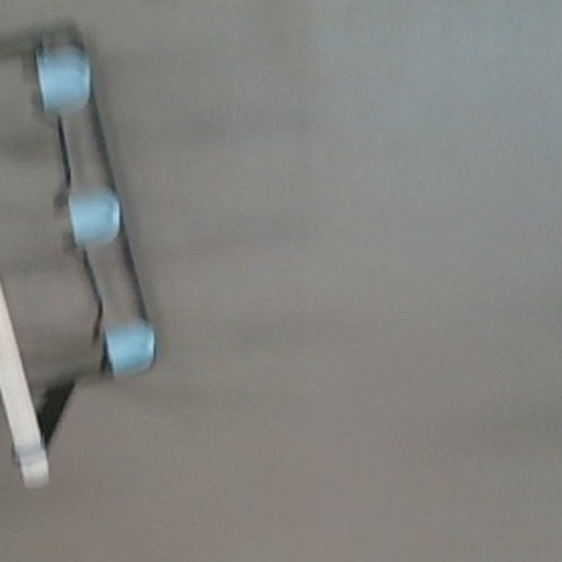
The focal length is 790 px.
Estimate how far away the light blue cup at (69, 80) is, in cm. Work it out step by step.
Actual span ≈ 2.5 cm
Opposite edges: (39, 80), (89, 80)
Span in pixels = 89 - 39 = 50 px
Depth = focal length × actual span / span in pixels = 790 × 2.5 / 50 = 39.5 cm
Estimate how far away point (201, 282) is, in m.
0.557
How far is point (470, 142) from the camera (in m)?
0.540
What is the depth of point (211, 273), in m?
0.556
